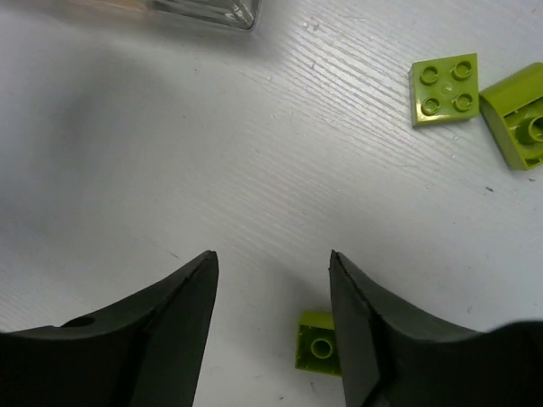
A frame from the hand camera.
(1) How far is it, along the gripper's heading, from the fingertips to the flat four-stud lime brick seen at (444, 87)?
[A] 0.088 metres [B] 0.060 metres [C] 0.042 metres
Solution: A
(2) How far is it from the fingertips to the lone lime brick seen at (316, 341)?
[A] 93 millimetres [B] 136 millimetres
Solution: A
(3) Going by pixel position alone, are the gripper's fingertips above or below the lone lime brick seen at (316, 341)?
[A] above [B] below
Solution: A
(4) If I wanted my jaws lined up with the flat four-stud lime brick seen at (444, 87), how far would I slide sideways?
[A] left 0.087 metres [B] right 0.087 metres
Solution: B
